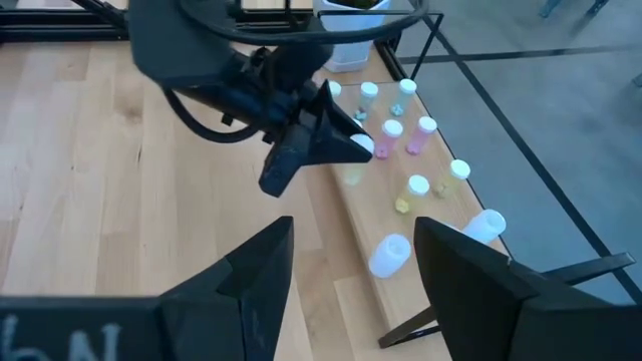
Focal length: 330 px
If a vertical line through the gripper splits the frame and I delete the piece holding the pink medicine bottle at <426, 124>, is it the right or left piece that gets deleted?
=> right
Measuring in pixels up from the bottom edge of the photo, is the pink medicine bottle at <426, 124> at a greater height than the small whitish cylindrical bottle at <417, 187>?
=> yes
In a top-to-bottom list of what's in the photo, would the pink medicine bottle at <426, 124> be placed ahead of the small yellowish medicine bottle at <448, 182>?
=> yes
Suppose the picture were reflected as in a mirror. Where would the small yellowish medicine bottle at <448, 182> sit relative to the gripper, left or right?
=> left
